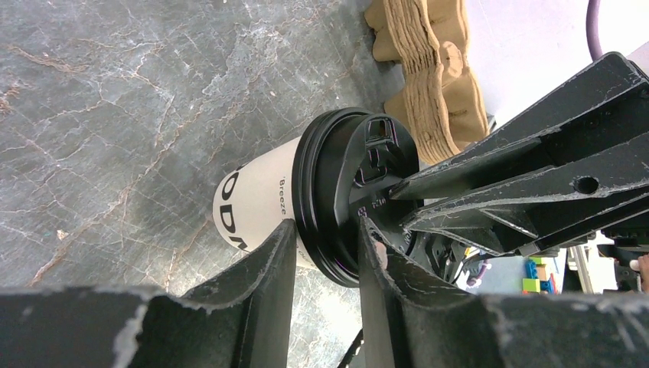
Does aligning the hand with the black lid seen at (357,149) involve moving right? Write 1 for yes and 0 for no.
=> 1
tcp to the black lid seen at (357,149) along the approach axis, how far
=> Around 2.2 centimetres.
